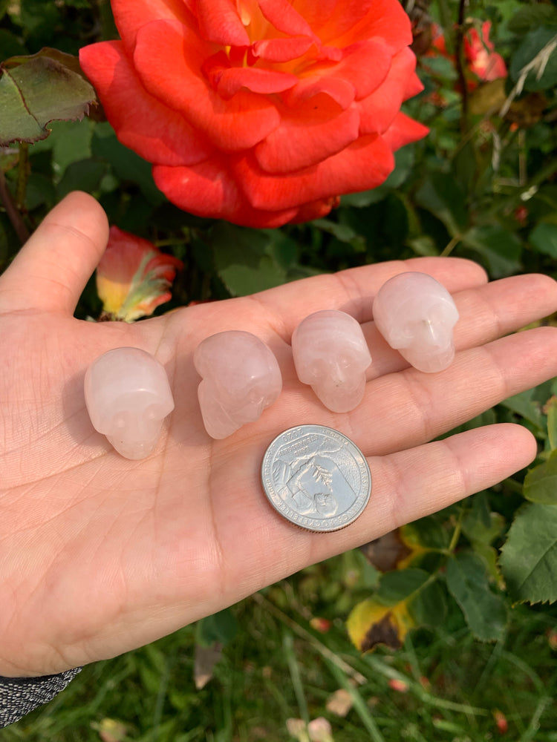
(1) For this image, determine the depth of the rose quartz skull at (128, 400).
A. 0.200 meters B. 0.091 meters
Solution: A. 0.200 meters
(2) Which of the point at (405, 299) and the point at (290, 25) is at the greater distance from the camera?
A. the point at (405, 299) B. the point at (290, 25)
Solution: A. the point at (405, 299)
(3) Say the depth of the silver coin at (316, 478).
A. 0.324 meters B. 0.508 meters C. 0.206 meters
Solution: C. 0.206 meters
(4) Now find how far the silver coin at (316, 478) is from the rose quartz skull at (128, 400).
A. 0.044 meters B. 0.026 meters
Solution: A. 0.044 meters
(5) Report the depth value at the point at (118, 286).
A. 0.224 meters B. 0.138 meters C. 0.053 meters D. 0.085 meters
Solution: A. 0.224 meters
